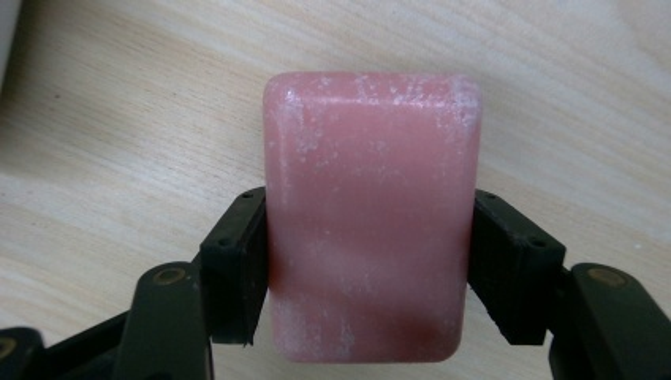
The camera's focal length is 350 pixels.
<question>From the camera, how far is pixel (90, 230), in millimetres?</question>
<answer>132</answer>
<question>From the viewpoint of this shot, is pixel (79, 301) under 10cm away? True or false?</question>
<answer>False.</answer>
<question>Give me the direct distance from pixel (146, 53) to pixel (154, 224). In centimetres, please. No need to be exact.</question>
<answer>6</answer>
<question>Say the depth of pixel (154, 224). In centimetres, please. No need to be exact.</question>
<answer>13</answer>
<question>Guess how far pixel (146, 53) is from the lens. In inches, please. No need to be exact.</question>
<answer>5</answer>
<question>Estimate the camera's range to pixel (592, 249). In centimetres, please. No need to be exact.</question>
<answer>13</answer>
